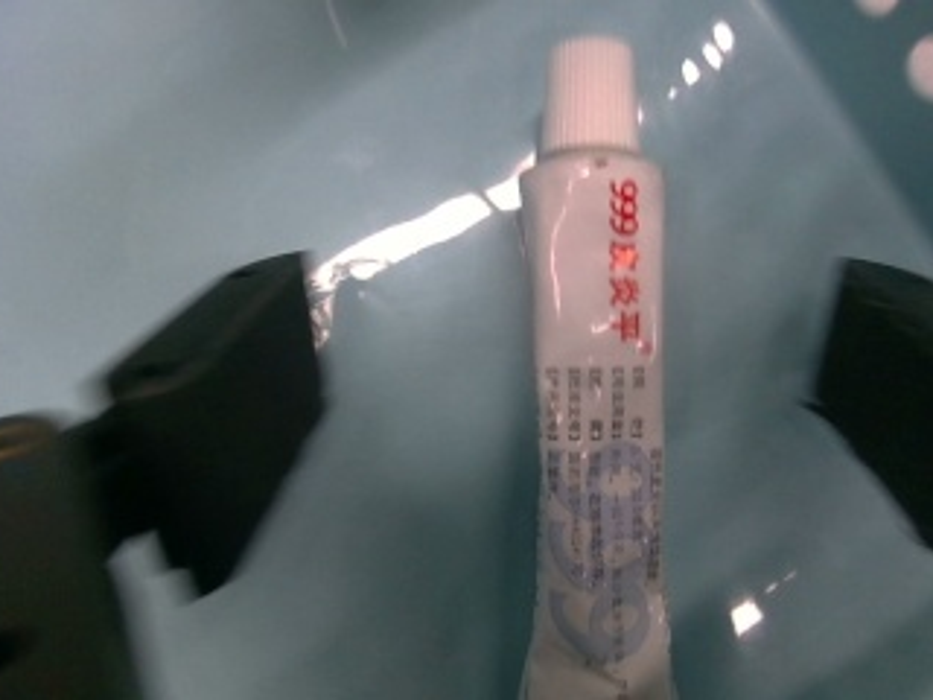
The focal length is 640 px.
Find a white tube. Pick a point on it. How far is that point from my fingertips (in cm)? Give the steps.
Where the fingertips would meet: at (555, 322), depth ~ 10.8 cm
White tube: at (599, 657), depth ~ 8.9 cm
Ahead = object depth - fingertip depth = 8.9 - 10.8 = -1.9 cm
Right of the fingertips ~ 0.5 cm
Down from the fingertips ~ 4.8 cm
Straight-line distance = sqrt(ahead**2 + right**2 + down**2) = sqrt((-1.9)**2 + 0.5**2 + 4.8**2) = 5.2 cm
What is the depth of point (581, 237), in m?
0.086
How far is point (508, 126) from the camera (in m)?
0.107
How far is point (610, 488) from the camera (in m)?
0.088
